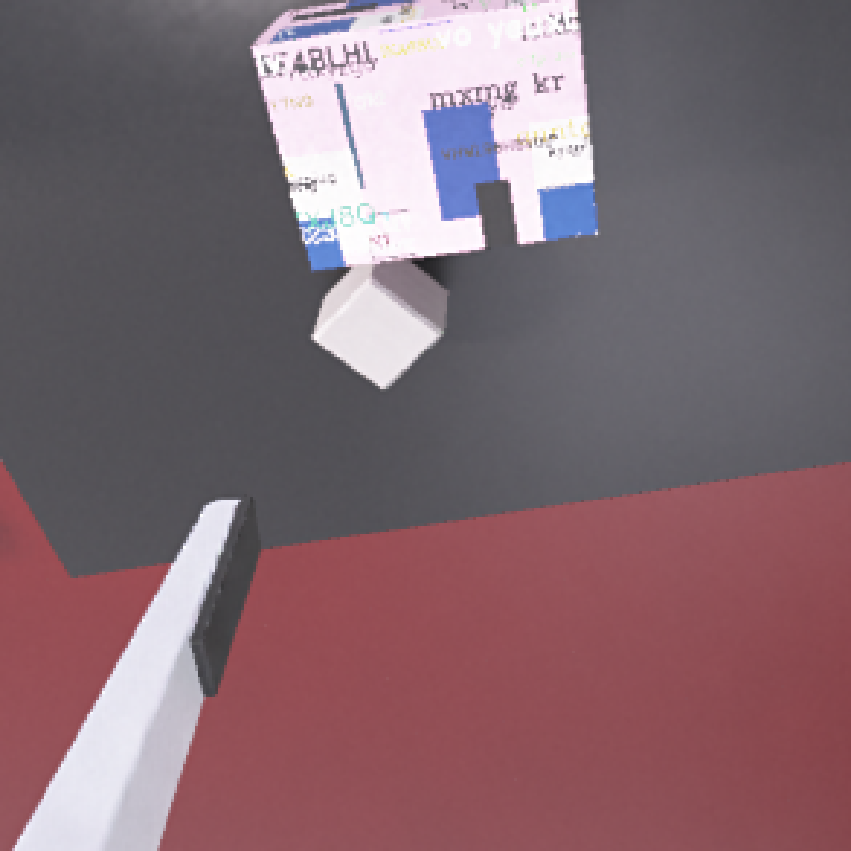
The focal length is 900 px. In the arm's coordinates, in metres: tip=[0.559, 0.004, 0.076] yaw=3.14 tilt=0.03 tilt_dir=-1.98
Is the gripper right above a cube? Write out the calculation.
Cube: at (381, 318)
Where the gripper would land: (533, 96)
Error right in the picture ≈ -0.046 m
Error up in the picture ≈ -0.075 m
Picture right, in the arm's axes = (cos(yaw), sin(yaw)) = (cos(3.14), sin(3.14)) = (-1.000, 0.002)
Picture up, in the arm's axes = (-sin(yaw), cos(yaw)) = (-0.002, -1.000)
Move = error right · picture right + error up · picture up = -0.046 · (-1.000, 0.002) + (-0.075) · (-0.002, -1.000) = (0.046, 0.075) m
Goal = tip + move = (0.559, 0.004) + (0.046, 0.075) = (0.605, 0.079) m
Distance to move = √(0.046² + 0.075²) = 0.088 m
Lined up (within 0.02 m)? 0.088 ≥ 0.02, so no
